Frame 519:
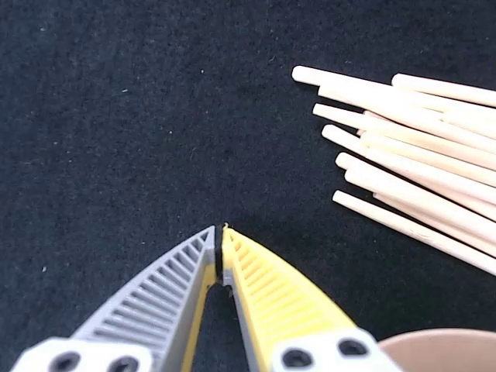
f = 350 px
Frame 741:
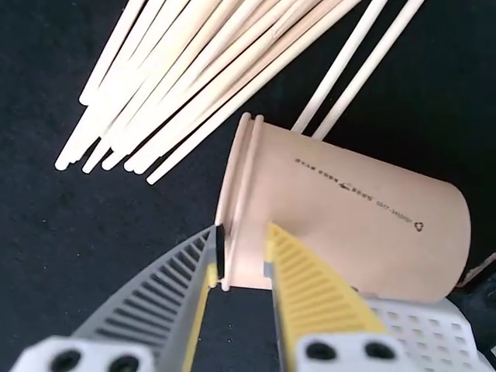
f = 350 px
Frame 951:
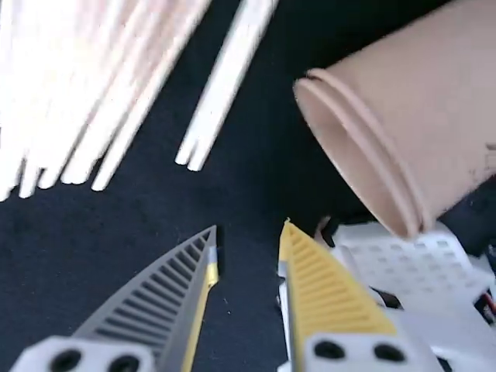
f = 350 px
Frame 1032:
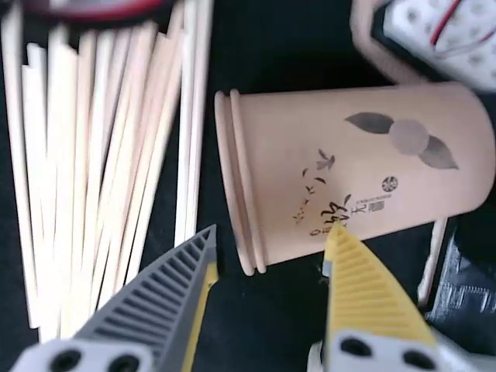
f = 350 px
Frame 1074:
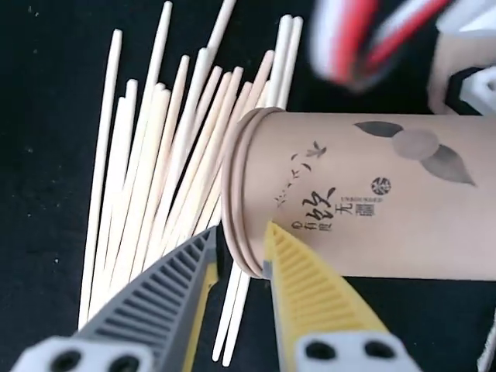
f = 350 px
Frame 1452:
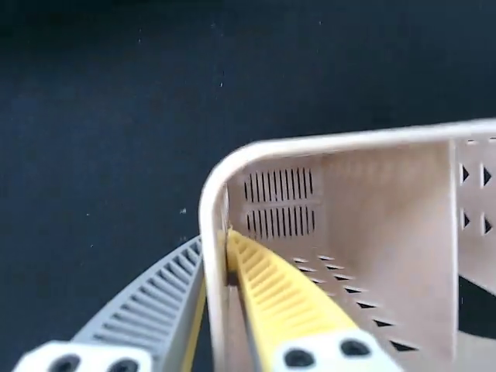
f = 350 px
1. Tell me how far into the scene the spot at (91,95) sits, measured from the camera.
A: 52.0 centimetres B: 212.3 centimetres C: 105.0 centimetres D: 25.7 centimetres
D
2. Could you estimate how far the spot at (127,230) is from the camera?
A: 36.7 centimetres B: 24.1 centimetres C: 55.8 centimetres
B
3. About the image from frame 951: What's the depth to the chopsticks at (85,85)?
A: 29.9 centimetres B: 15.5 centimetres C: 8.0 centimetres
B
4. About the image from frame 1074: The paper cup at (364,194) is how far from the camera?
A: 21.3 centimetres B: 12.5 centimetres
B
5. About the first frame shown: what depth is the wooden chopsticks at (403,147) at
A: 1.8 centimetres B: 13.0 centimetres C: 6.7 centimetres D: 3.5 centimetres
B
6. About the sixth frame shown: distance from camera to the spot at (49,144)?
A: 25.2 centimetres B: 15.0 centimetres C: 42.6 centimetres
A
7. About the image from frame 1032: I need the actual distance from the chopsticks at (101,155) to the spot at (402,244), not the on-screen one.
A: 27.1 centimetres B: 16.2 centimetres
B
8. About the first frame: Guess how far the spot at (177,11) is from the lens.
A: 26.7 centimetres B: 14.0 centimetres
B
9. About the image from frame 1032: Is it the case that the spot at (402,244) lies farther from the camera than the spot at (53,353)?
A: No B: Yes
B
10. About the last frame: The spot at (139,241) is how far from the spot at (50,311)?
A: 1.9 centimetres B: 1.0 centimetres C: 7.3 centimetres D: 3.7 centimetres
C
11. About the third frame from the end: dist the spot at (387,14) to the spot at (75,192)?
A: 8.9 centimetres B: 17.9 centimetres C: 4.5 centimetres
B
